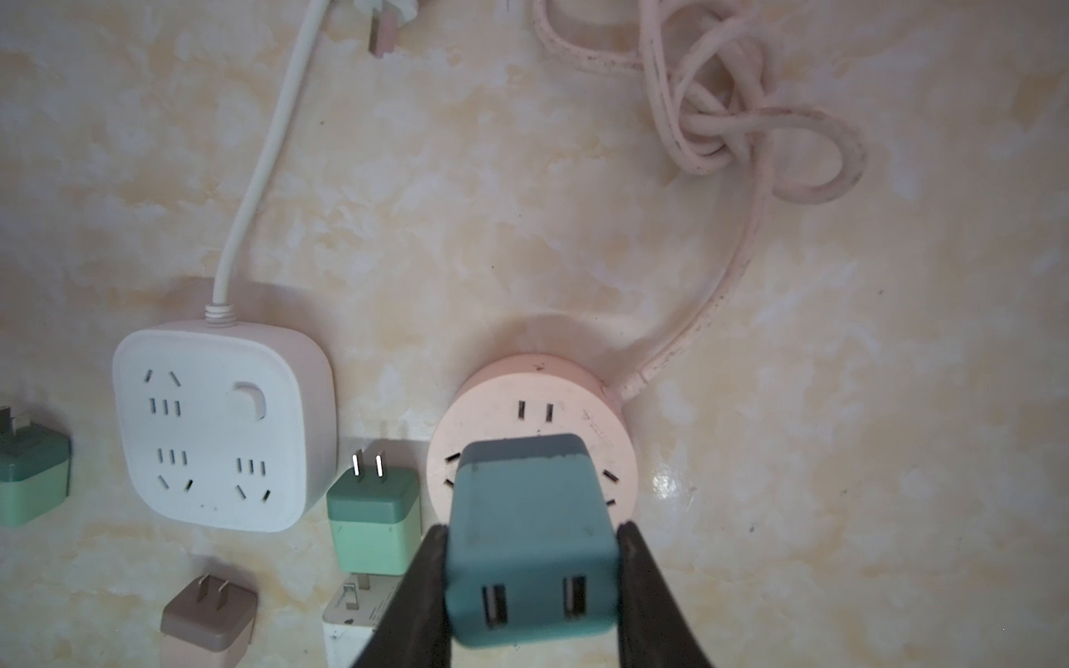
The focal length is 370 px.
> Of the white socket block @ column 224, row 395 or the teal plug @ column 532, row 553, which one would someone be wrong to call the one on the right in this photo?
The white socket block
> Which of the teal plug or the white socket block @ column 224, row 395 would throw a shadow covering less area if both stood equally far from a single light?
The teal plug
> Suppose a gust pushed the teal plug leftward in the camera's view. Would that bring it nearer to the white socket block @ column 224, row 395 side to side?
Yes
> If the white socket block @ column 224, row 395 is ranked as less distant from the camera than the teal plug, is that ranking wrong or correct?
Wrong
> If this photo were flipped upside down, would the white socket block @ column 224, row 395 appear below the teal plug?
Yes
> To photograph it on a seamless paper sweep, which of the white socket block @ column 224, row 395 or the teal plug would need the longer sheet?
The white socket block
